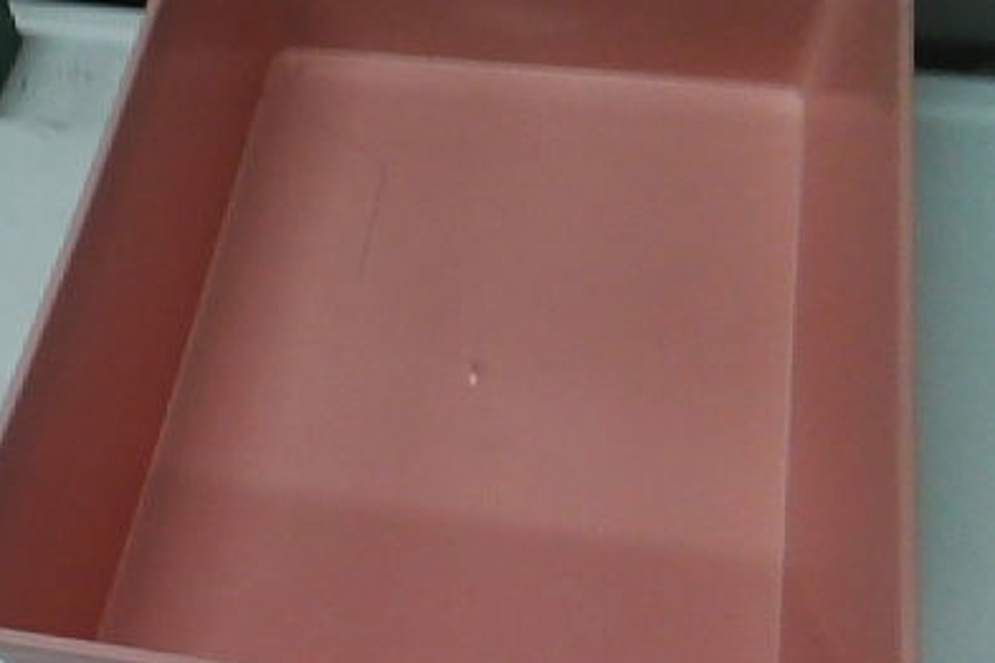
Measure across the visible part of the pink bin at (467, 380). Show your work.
True size ~ 23.8 cm
Opposite edges: (16, 379), (910, 379)
Apparent size = 910 - 16 = 894 px
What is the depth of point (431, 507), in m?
0.43
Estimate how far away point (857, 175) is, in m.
0.40
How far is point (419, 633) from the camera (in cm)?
40.5
